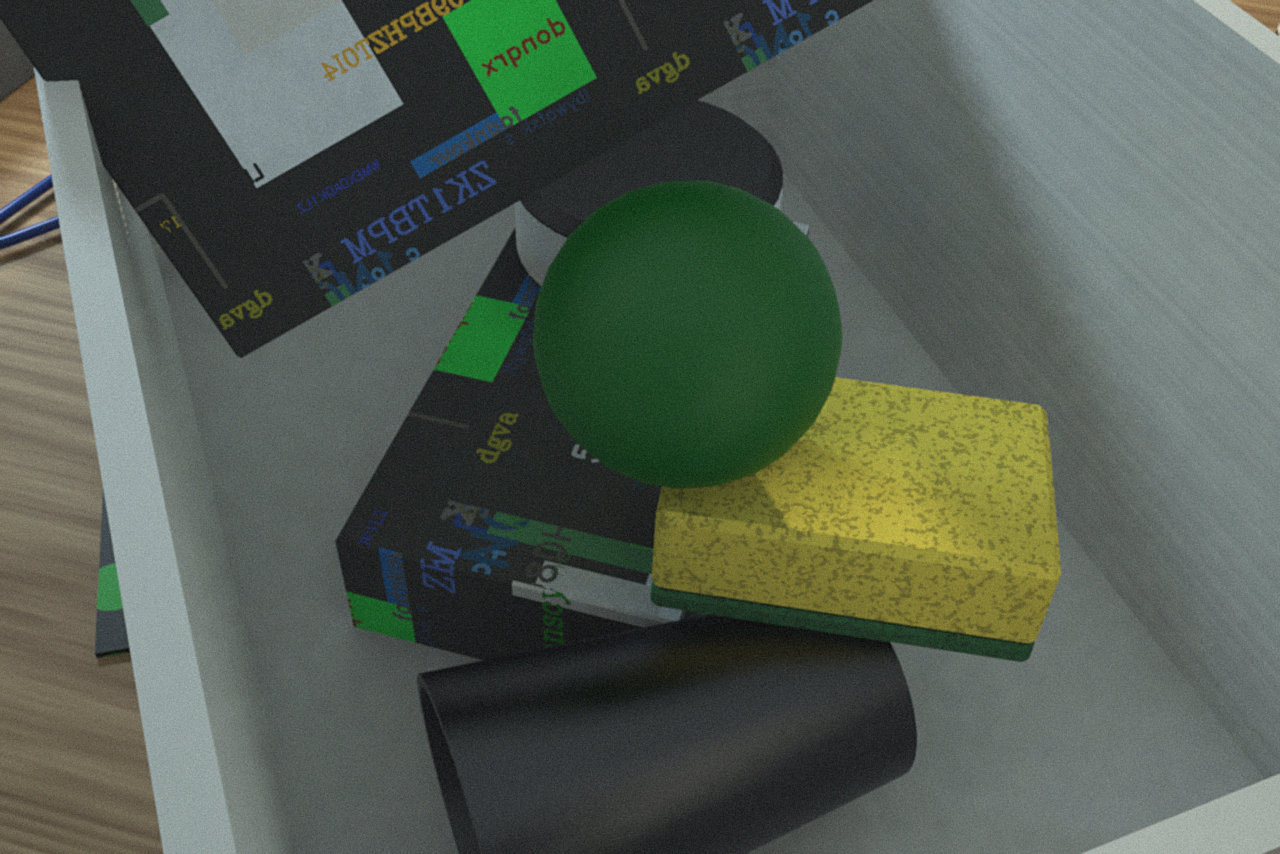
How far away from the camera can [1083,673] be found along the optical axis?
0.381 m

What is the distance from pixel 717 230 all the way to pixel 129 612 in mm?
134

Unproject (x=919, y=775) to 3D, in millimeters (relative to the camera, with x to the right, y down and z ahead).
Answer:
(74, 93, 357)

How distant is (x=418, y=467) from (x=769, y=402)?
0.140 m

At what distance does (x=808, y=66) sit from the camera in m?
0.502

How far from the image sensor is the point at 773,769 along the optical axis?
299 millimetres

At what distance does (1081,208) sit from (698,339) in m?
0.163

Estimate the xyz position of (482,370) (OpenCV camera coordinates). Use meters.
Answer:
(-0.047, -0.017, 0.402)

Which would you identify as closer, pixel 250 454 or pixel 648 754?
pixel 648 754

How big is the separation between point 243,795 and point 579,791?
0.099 meters

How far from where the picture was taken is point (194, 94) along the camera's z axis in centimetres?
28.0

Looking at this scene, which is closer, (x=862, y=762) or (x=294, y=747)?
(x=862, y=762)

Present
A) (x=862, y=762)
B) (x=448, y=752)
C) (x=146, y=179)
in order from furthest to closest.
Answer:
(x=448, y=752) > (x=862, y=762) > (x=146, y=179)

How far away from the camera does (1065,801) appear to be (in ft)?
1.157

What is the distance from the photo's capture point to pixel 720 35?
0.291 m

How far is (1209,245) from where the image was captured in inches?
12.90

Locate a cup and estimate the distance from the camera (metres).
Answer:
(665, 738), 0.292 metres

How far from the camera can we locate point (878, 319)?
1.589 ft
